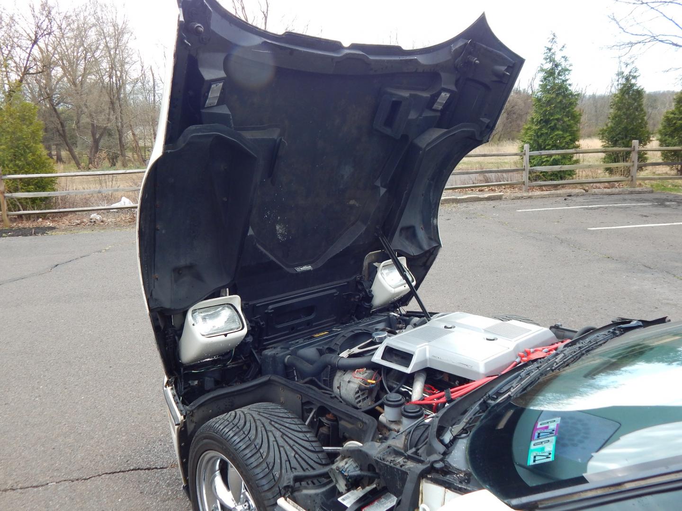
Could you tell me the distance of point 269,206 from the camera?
111 inches

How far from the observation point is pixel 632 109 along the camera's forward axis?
54.7 feet

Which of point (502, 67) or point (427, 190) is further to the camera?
point (427, 190)

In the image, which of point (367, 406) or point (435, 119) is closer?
point (367, 406)

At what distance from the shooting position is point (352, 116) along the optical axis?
2.79 m

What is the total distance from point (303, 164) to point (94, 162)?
2829 centimetres

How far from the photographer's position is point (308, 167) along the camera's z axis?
2.85 m

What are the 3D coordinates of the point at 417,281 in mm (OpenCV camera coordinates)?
(561, 189, 3799)

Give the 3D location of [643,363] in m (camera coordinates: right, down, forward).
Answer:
(1.02, 0.36, 1.76)

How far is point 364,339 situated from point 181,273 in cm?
116

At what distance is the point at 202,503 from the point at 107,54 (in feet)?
103

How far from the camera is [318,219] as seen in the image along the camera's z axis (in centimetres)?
307

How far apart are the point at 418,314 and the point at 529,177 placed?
13594mm

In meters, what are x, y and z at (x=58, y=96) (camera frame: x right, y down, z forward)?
(-15.75, -8.88, 28.89)

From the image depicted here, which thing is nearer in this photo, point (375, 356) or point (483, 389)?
point (483, 389)

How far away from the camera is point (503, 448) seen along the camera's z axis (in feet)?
5.07

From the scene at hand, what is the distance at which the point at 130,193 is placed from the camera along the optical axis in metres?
14.1

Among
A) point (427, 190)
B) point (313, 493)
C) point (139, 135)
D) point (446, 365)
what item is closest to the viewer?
point (313, 493)

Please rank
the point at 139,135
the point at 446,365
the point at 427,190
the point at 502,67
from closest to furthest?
the point at 446,365 < the point at 502,67 < the point at 427,190 < the point at 139,135

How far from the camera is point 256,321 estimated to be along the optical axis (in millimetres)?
2963

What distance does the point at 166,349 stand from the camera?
2713mm

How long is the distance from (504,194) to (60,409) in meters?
13.0

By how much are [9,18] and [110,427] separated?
2762 centimetres
